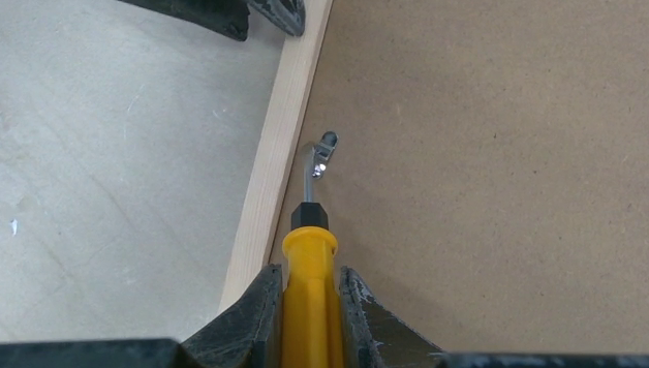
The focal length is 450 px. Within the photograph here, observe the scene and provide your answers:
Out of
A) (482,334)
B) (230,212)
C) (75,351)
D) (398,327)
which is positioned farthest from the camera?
(230,212)

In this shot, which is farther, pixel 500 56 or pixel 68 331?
pixel 68 331

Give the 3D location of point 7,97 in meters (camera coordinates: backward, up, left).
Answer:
(-0.237, 0.046, 0.169)

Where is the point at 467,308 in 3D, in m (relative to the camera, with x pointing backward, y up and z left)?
(-0.188, -0.053, -0.061)

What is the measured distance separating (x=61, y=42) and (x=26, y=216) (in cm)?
9.3

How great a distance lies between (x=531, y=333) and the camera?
0.184m

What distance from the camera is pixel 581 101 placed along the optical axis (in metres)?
0.190

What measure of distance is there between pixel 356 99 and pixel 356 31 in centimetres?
3.1

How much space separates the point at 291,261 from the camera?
14.3 centimetres

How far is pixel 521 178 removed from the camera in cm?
19.0

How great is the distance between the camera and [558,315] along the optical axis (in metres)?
0.184

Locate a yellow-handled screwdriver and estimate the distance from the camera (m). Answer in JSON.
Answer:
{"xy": [310, 298], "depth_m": 0.127}

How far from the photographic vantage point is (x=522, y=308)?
0.186 metres

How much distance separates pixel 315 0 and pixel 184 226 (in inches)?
4.80

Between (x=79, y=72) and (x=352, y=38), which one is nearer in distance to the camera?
(x=352, y=38)

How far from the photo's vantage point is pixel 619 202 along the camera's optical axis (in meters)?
0.184

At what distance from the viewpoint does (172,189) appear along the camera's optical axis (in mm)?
221

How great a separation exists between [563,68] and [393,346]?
163mm
